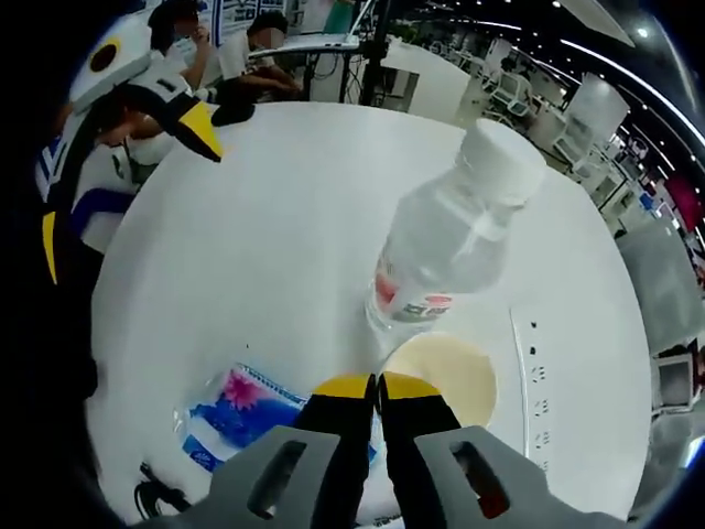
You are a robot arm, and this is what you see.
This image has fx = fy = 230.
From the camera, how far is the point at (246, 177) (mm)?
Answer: 273mm
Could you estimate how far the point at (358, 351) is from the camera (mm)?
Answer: 198mm
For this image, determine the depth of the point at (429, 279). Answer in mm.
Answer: 116mm
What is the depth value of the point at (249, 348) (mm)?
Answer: 179mm
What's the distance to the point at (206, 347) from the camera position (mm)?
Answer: 167mm
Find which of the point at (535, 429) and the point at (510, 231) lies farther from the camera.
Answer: The point at (510, 231)
